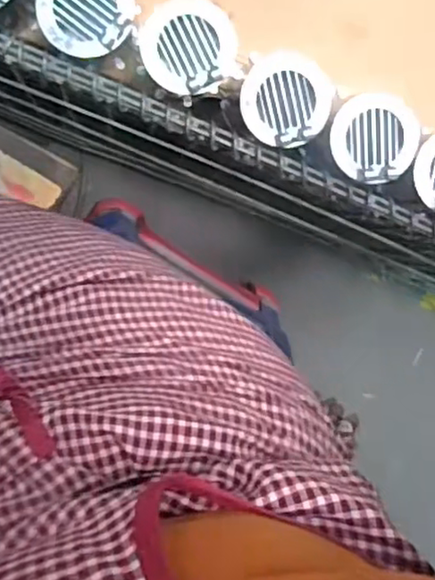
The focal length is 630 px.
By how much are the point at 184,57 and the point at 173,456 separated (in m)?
0.375

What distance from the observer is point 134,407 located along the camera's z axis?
14.16 inches

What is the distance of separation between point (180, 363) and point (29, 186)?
0.647m

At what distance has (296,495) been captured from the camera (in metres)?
0.301

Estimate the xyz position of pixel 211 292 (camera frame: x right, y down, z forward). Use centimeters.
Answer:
(-0.9, -0.1, 93.0)

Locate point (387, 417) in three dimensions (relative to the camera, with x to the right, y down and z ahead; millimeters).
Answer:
(302, 219, 1167)

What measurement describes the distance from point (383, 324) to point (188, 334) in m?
0.807

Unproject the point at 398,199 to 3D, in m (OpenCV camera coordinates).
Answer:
(0.187, -0.096, 0.646)

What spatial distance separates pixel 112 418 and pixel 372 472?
0.901 metres

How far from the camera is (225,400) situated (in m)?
0.391

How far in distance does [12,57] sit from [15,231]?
0.222 m

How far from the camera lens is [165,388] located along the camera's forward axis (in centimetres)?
38.8

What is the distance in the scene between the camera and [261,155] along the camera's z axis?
0.625 meters

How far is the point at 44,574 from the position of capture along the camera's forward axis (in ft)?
0.953

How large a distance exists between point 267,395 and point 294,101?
308 millimetres

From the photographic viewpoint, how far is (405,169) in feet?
2.013

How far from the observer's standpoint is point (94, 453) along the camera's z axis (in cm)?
35.3

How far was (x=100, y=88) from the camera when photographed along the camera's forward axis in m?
0.593
